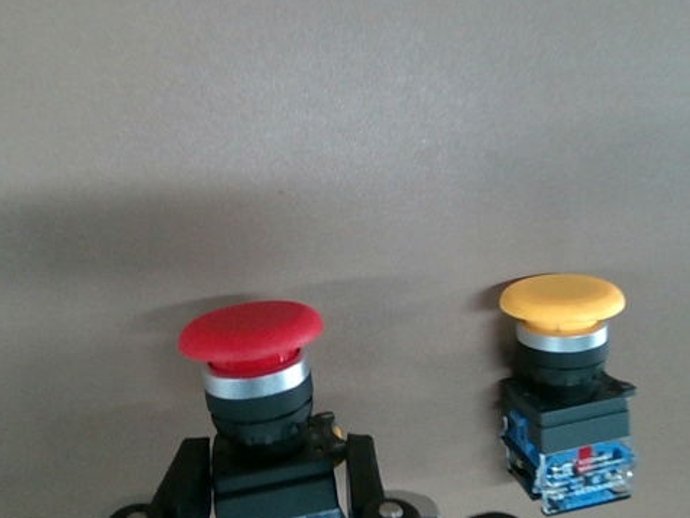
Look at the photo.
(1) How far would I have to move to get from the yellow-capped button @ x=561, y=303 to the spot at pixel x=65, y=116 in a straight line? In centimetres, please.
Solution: 16.5 centimetres
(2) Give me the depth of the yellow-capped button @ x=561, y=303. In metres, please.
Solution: 0.179 metres
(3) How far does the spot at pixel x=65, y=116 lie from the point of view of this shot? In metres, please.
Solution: 0.169 metres
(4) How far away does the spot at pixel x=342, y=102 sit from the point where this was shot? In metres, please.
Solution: 0.183 metres
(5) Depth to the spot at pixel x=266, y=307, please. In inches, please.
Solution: 6.7 inches
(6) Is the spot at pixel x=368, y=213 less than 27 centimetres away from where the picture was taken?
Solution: yes
